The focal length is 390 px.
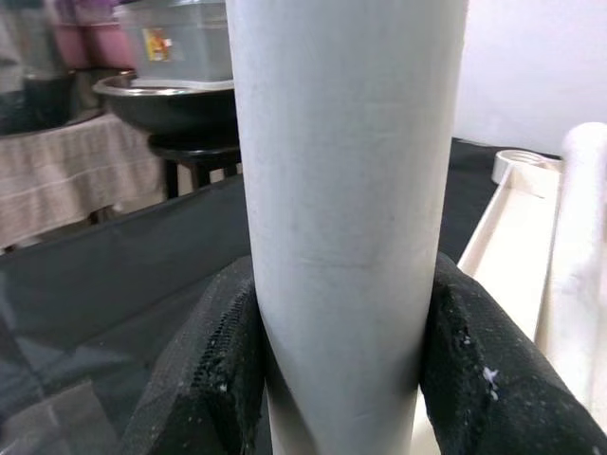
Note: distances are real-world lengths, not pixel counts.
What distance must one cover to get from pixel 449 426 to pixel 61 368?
0.239 metres

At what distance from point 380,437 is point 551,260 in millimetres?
241

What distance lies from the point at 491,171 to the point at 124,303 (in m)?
0.441

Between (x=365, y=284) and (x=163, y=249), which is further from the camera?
(x=163, y=249)

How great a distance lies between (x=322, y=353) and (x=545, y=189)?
0.392m

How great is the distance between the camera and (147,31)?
0.678 metres

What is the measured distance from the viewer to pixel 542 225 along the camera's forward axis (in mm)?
327

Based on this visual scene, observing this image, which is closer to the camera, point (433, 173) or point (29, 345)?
point (433, 173)

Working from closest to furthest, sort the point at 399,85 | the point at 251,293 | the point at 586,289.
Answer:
the point at 399,85 → the point at 251,293 → the point at 586,289

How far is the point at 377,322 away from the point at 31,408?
0.740ft

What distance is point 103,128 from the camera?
0.814m

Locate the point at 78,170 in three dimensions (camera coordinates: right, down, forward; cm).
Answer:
(-48.6, -11.5, 80.6)

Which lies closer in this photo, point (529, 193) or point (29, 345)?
point (29, 345)

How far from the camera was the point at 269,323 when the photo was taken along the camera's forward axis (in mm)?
70

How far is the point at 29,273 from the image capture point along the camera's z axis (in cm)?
31.4

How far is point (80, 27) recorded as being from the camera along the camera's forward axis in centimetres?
85.7

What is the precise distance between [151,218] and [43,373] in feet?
0.642

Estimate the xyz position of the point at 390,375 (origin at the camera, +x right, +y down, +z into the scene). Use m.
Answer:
(0.015, 0.028, 0.070)

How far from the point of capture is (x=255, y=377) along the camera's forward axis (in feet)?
0.234

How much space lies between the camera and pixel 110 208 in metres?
0.917

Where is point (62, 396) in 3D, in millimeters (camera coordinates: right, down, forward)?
(-134, 94, 207)

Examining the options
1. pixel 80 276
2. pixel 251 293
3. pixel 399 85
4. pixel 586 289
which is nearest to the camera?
pixel 399 85

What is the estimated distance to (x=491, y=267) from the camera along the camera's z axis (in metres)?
0.277
